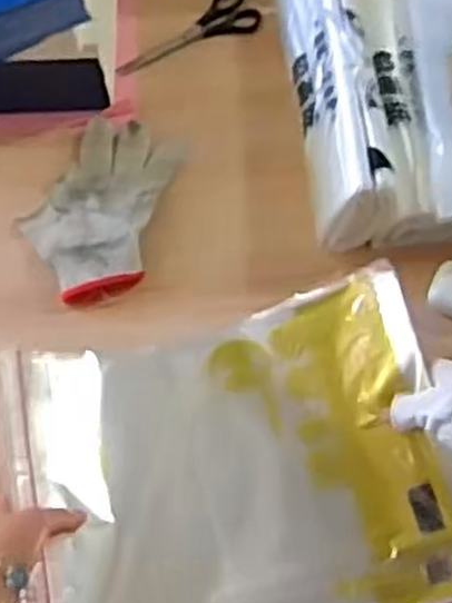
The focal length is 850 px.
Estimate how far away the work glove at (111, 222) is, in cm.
74.9
